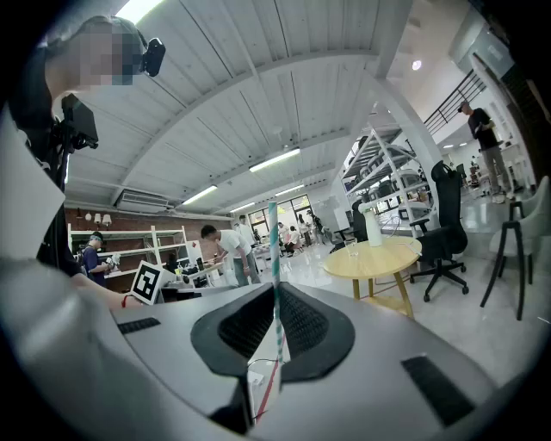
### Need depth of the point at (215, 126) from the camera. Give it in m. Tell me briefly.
Approximately 1.76 metres.

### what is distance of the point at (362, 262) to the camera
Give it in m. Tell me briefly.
Its depth is about 0.61 metres.

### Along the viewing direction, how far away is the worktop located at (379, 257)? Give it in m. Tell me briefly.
The depth is 0.57 metres.

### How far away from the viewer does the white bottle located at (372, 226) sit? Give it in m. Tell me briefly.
Close to 0.76 metres.

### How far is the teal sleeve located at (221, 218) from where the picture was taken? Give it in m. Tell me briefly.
I can't find the teal sleeve in this picture.

